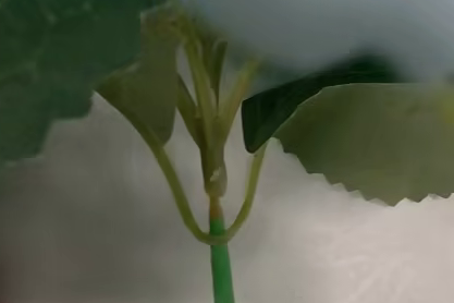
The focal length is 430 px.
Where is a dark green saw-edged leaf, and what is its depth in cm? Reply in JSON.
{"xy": [262, 117], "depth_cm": 10.6}
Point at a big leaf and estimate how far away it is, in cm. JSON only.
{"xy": [388, 143], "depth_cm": 11.1}
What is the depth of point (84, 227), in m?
0.116
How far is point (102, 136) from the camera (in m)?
0.112
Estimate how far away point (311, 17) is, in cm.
10.3
